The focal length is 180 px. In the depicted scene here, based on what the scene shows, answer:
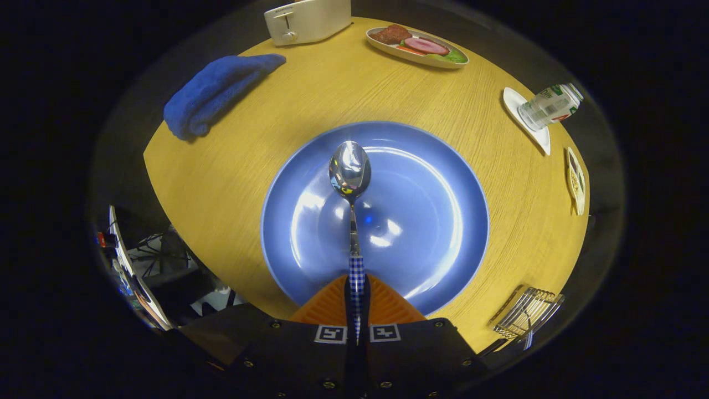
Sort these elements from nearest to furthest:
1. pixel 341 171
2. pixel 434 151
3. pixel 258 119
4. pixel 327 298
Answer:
pixel 327 298
pixel 341 171
pixel 434 151
pixel 258 119

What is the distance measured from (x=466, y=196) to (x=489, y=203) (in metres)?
0.054

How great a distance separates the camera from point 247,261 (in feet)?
0.535

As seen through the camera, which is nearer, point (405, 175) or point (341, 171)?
point (341, 171)

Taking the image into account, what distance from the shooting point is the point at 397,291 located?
0.506 feet

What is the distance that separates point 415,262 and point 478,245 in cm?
6.5

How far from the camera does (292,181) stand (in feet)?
0.484

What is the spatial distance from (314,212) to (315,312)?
3.86 inches

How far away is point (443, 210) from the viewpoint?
16.0 centimetres

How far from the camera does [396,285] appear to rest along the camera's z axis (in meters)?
0.155

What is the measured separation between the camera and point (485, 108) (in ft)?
0.610

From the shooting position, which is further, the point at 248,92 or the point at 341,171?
the point at 248,92

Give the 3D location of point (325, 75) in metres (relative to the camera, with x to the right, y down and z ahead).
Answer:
(-0.047, -0.211, 0.187)

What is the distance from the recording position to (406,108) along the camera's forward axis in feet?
0.595

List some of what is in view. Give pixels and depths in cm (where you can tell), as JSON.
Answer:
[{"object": "spoon", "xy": [350, 172], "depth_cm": 12.9}, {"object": "blue plate", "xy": [443, 221], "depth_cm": 16.0}, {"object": "tabletop", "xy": [221, 183], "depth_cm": 17.1}, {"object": "wire cutlery holder", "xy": [526, 316]}]

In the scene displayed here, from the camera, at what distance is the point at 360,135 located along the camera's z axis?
0.149m

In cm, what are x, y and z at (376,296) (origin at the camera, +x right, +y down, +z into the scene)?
(1.2, 6.8, 10.5)

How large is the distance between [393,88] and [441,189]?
16.1 centimetres
